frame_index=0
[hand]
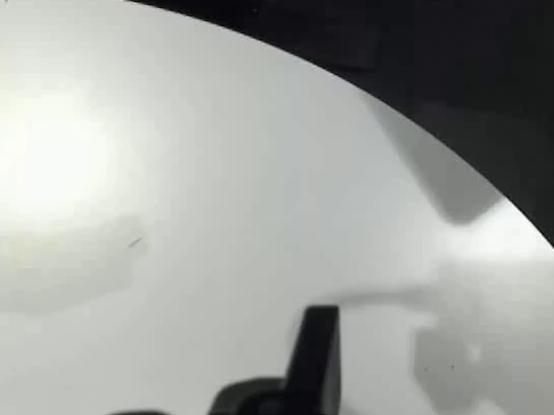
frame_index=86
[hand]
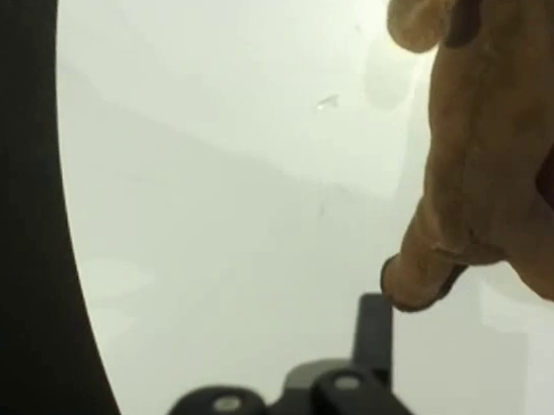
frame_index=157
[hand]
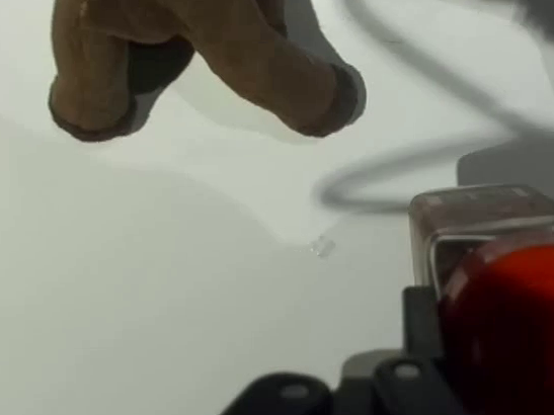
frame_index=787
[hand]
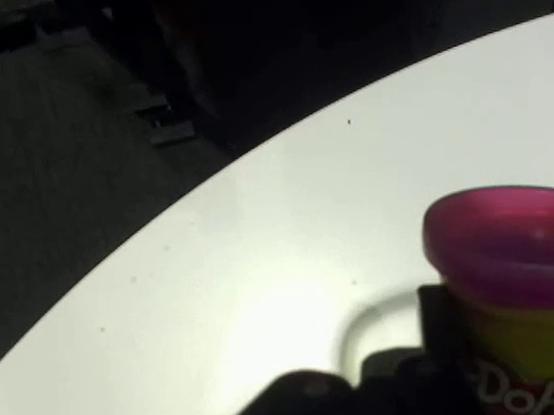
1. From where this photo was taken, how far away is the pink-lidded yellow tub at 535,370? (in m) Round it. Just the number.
0.15
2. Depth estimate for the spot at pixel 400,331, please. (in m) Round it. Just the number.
0.30
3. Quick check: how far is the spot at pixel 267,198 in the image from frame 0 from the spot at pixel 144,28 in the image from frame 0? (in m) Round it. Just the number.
0.13
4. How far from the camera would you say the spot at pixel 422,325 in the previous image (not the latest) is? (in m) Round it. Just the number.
0.14
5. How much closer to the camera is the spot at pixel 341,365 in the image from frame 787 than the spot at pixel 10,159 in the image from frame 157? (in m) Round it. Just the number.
0.05
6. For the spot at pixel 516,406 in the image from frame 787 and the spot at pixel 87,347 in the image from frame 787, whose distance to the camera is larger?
spot at pixel 87,347 in the image from frame 787
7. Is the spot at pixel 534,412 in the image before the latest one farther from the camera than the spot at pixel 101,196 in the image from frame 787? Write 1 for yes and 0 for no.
0
